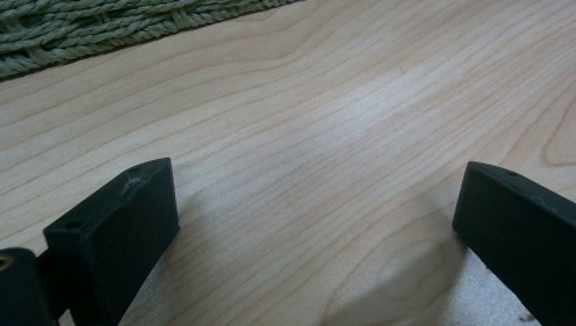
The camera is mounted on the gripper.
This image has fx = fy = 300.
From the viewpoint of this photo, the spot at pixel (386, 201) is 10.1 centimeters away.
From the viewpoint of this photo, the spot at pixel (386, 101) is 11.9 centimeters away.
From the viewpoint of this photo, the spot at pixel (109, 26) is 11.7 centimeters away.
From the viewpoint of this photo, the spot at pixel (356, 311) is 8.6 centimeters away.
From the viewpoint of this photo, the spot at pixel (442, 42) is 13.2 centimeters away.
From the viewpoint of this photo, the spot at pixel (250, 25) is 13.6 centimeters away.
